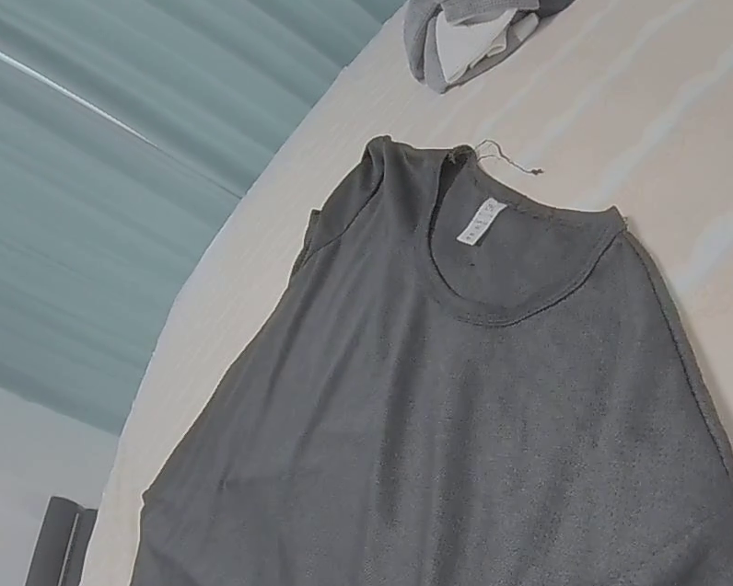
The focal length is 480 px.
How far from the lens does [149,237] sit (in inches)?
74.58

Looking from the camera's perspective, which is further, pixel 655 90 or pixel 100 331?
pixel 100 331

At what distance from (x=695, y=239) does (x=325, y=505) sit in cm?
22.7

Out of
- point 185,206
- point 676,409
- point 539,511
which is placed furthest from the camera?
point 185,206

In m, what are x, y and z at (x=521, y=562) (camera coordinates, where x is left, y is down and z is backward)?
(-0.052, 0.091, -0.139)

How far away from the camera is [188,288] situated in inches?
59.70

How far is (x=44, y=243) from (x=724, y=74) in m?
2.252

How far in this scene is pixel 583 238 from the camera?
20.5 cm

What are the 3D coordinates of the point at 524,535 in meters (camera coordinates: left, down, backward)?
(-0.054, 0.083, -0.145)

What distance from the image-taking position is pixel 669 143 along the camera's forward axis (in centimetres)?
19.5

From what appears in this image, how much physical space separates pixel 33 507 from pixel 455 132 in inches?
104.74

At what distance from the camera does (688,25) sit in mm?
230

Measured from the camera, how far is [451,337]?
243mm

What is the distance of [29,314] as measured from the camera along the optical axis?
2.044 m

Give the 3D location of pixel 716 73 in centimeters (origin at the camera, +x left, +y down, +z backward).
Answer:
(-16.2, -11.7, -19.3)

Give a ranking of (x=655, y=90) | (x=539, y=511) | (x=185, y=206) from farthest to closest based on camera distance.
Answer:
(x=185, y=206)
(x=655, y=90)
(x=539, y=511)

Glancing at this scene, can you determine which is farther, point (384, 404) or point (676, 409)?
point (384, 404)

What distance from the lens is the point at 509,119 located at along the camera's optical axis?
1.091 feet

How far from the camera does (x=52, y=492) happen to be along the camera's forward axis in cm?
212.4

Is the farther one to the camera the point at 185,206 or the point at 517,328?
the point at 185,206

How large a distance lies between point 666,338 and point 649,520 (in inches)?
2.49

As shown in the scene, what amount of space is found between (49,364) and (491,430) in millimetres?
2654

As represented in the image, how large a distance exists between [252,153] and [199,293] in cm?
72.9
